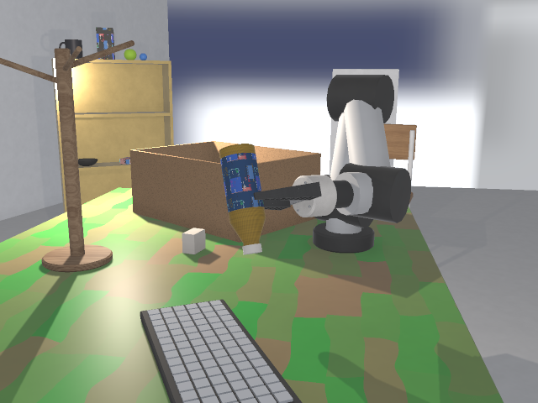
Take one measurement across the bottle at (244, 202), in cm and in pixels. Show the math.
Actual size: about 17.2 cm
Edges: (236, 145), (252, 253)
Size in pixels = sqrt((252 - 236)^2 + (253 - 145)^2) = 109 px
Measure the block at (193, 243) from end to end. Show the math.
Actual size: about 5.3 cm
Edges: (193, 228), (194, 253)
Size in pixels = sqrt((194 - 193)^2 + (253 - 228)^2) = 25 px
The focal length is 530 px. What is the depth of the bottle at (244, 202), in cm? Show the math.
Distance = focal length * actual size / size in pixels = 530 * 17.2 / 109 = 83.6 cm
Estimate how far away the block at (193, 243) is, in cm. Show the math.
Distance = focal length * actual size / size in pixels = 530 * 5.3 / 25 = 112.4 cm
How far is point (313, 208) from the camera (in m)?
0.896
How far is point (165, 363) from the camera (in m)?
0.647
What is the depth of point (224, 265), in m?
1.030
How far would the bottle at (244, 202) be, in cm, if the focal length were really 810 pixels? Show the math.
Distance = focal length * actual size / size in pixels = 810 * 17.2 / 109 = 127.8 cm
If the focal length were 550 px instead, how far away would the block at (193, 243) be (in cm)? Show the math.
Distance = focal length * actual size / size in pixels = 550 * 5.3 / 25 = 116.6 cm
